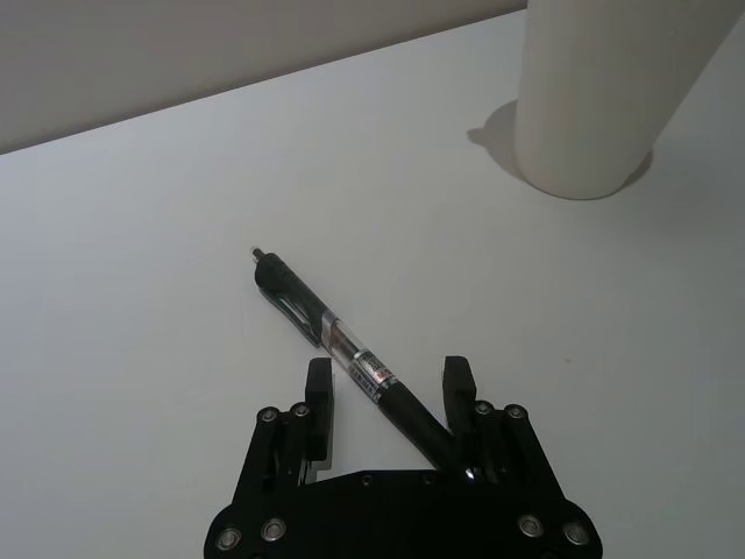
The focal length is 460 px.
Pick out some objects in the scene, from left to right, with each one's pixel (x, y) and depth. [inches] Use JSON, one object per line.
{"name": "black pen", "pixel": [275, 280], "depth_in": 7.9}
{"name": "white cylinder", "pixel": [601, 80], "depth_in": 7.0}

